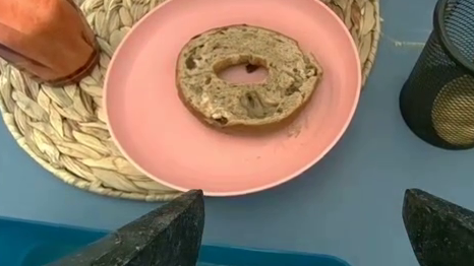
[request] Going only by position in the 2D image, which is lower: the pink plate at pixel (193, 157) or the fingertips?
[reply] the fingertips
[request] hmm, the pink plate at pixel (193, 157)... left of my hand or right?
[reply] left
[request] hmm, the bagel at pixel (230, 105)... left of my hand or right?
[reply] left
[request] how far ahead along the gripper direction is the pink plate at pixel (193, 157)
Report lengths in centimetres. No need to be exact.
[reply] 14
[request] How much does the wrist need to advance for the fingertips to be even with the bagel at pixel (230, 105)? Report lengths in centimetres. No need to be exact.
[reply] 14
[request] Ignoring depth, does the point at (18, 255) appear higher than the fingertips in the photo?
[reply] no
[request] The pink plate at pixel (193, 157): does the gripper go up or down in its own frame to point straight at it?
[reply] down
